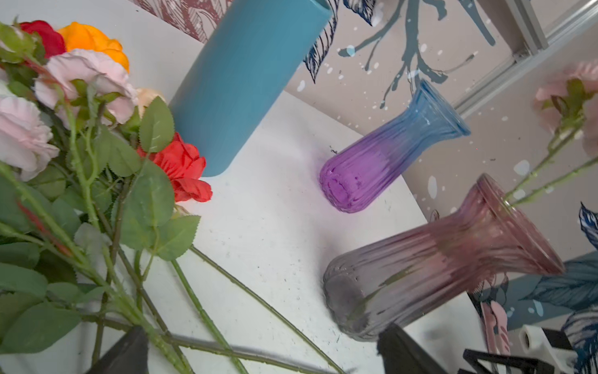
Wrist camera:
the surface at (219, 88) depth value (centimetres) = 25
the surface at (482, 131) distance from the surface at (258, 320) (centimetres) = 81
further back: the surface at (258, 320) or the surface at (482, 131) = surface at (482, 131)
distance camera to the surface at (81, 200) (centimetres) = 20
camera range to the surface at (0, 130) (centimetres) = 15
